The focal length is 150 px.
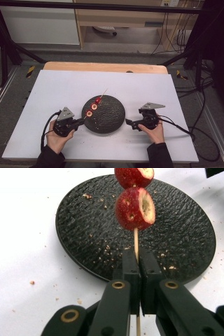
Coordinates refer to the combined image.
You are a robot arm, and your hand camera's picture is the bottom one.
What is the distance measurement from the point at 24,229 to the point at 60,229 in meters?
0.061

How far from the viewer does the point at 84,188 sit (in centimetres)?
23.2

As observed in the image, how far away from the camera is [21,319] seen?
0.142 metres

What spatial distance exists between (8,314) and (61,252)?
0.080 meters

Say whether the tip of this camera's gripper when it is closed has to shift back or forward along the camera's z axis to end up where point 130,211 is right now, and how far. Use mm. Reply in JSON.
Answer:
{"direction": "back", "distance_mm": 21}

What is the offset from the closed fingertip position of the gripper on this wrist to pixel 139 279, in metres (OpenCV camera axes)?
(-0.002, 0.007, -0.034)

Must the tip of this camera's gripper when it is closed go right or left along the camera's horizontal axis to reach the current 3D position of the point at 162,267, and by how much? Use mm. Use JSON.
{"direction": "right", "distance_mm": 40}

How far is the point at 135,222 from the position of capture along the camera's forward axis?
0.306ft

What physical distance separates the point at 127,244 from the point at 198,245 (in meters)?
0.090

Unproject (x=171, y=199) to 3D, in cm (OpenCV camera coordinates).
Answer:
(9.7, -8.6, 24.2)

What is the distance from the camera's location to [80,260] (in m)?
0.156

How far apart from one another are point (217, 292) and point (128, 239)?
0.123 metres

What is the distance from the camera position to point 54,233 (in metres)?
0.204

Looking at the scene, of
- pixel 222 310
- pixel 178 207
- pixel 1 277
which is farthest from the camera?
pixel 178 207

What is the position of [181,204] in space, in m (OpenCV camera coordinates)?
(0.111, -0.076, 0.235)

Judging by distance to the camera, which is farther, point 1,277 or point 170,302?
point 1,277

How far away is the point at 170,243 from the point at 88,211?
11.9 centimetres

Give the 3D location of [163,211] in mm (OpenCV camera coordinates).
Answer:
(80, -64, 232)

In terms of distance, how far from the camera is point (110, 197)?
9.37 inches

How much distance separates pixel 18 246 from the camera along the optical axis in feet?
0.616

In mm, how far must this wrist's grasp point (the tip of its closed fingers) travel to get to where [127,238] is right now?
86

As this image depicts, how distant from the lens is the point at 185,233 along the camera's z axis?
0.669 ft

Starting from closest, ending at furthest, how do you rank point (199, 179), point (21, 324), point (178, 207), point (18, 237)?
point (21, 324) < point (18, 237) < point (178, 207) < point (199, 179)

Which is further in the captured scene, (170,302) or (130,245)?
(130,245)

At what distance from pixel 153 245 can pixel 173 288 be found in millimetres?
130

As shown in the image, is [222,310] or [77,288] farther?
[77,288]

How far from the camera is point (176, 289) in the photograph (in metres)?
0.066
